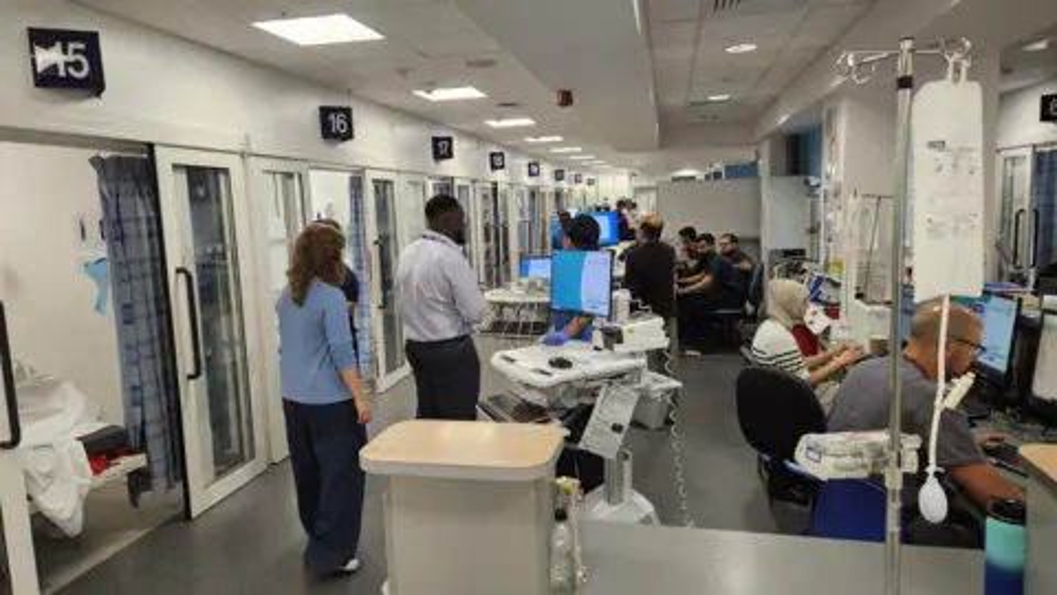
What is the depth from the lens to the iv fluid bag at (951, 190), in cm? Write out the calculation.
Edges: (946, 80), (946, 293)
Actual span across the view: about 33.6 cm
Span in pixels = 293 - 80 = 213 px
Focal length: about 720 px
Depth = focal length * actual span / span in pixels = 720 * 33.6 / 213 = 113.6 cm
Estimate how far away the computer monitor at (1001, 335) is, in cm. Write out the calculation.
Edges: (1000, 296), (988, 372)
Actual span across the view: about 31.1 cm
Span in pixels = sqrt((1000 - 988)^2 + (372 - 296)^2) = 77 px
Depth = focal length * actual span / span in pixels = 720 * 31.1 / 77 = 290.8 cm
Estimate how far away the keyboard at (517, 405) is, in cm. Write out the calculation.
Edges: (477, 407), (545, 409)
Actual span across the view: about 30.8 cm
Span in pixels = sqrt((545 - 477)^2 + (409 - 407)^2) = 68 px
Depth = focal length * actual span / span in pixels = 720 * 30.8 / 68 = 326.1 cm
